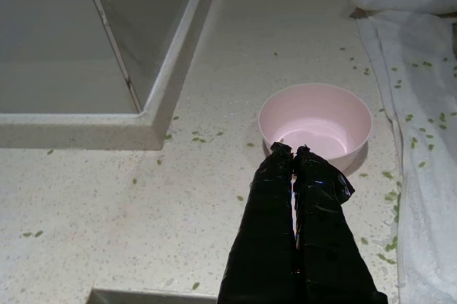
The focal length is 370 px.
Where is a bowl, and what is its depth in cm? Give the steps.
Location: (315, 115)
Opposite edges: (261, 107), (370, 137)
Size in pixels = √((370 − 261)² + (137 − 107)²) = 113 px
Real size ≈ 11.1 cm
Distance = focal length × real size ÷ size in pixels = 370 × 11.1 ÷ 113 = 36.3 cm
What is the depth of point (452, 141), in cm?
37.7
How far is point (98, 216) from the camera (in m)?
0.342
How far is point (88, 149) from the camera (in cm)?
37.4
